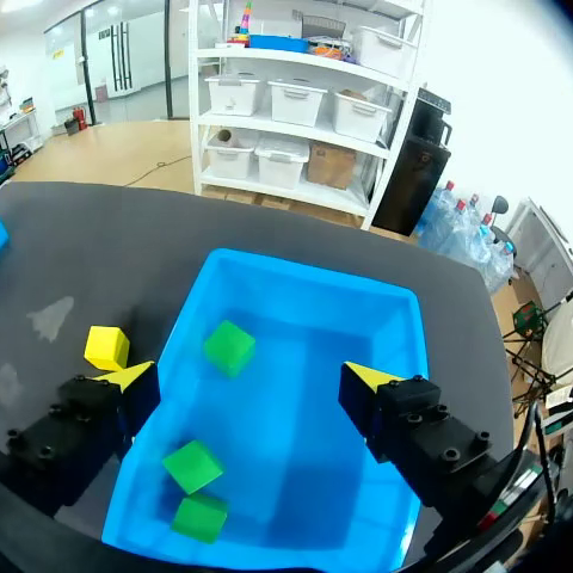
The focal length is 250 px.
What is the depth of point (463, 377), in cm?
20.0
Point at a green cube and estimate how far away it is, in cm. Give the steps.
Pixel: (230, 345)
Endpoints: (216, 365), (244, 330)
Apparent size = sqrt((244 - 216)^2 + (365 - 330)^2) = 45 px
True size: about 3.3 cm
Distance from the camera = focal length * true size / apparent size = 250 * 3.3 / 45 = 18.3 cm
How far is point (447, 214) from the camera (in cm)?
109.2
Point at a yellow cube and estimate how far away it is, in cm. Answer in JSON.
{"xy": [105, 351], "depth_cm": 17.1}
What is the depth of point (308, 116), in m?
1.064
